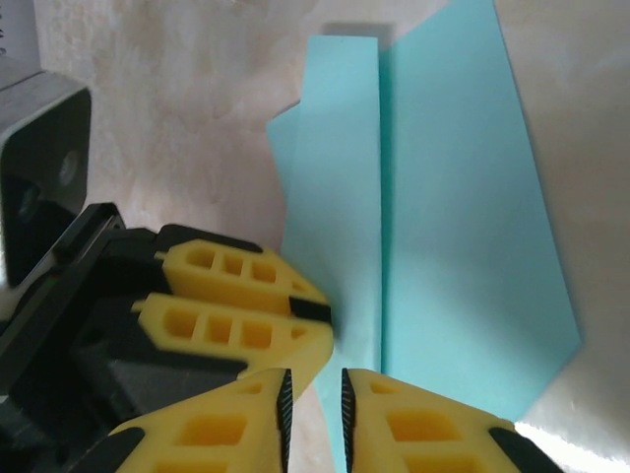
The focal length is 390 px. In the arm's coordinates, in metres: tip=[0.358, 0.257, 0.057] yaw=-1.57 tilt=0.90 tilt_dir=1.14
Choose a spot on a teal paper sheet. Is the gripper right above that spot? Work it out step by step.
Teal paper sheet: at (479, 327)
Where the gripper would land: (421, 341)
Offset right in the image: about 0.019 m
Offset up in the image: about 0.009 m
Image right, in the arm's axes = (cos(yaw), sin(yaw)) = (cos(-1.57), sin(-1.57)) = (0.001, -1.000)
Image up, in the arm's axes = (-sin(yaw), cos(yaw)) = (1.000, 0.001)
Move = offset right * image right + offset up * image up = 0.019 * (0.001, -1.000) + 0.009 * (1.000, 0.001) = (0.009, -0.019) m
New position = tip + move = (0.358, 0.257) + (0.009, -0.019) = (0.367, 0.238) m
Length of the move = sqrt(0.009^2 + (-0.019)^2) = 0.021 m
Lined up (within 0.02 m)? 0.021 >= 0.02, so no
